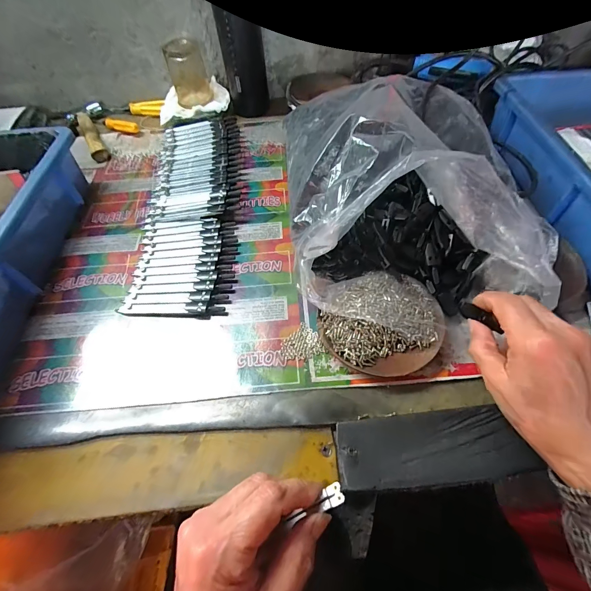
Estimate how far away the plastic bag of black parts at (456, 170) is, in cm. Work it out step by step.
Opposite edges: (291, 234), (558, 235)
True size ≈ 27.2 cm
Size in the image = sqrt((558 - 291)^2 + (235 - 234)^2) = 267 px
Focal length ≈ 320 px
Distance from the camera = focal length * true size / size in the image = 320 * 27.2 / 267 = 32.6 cm
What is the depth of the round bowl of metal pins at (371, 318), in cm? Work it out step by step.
Opposite edges: (317, 324), (445, 324)
True size ≈ 12.1 cm
Size in the image = 445 - 317 = 128 px
Distance from the camera = focal length * true size / size in the image = 320 * 12.1 / 128 = 30.2 cm
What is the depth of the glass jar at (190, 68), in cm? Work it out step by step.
Opposite edges: (177, 37), (197, 105)
True size ≈ 11.4 cm
Size in the image = sqrt((197 - 177)^2 + (105 - 37)^2) = 71 px
Distance from the camera = focal length * true size / size in the image = 320 * 11.4 / 71 = 51.4 cm
